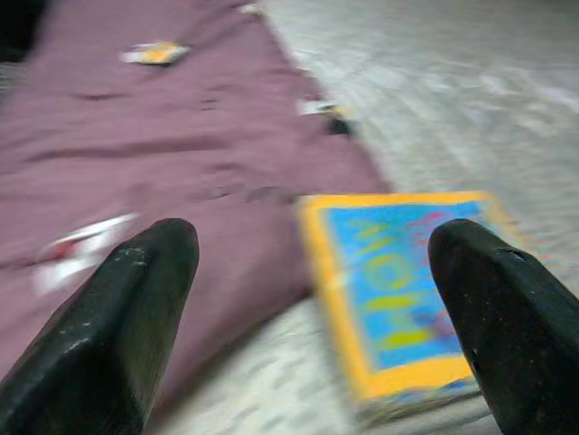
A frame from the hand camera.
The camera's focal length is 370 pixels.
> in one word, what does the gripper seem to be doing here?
reaching
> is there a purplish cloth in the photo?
yes, on the left
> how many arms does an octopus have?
an octopus has eight arms.
> What distance is pixel column 378, row 129 from the camera at?
48.4 cm
> Length of the straight line joining the book seen at column 398, row 291 and pixel column 221, row 283?
12.5 cm
> Camera distance of the book seen at column 398, row 291?
25.6 cm
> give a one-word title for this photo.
blurry
